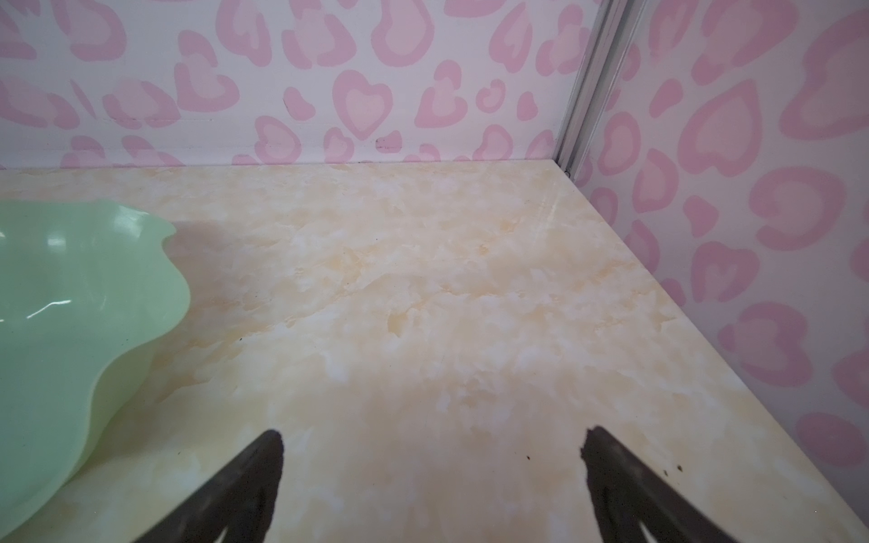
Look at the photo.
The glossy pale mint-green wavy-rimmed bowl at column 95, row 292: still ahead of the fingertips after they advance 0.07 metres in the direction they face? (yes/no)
Yes.

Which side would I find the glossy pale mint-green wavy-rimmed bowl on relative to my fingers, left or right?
Left.

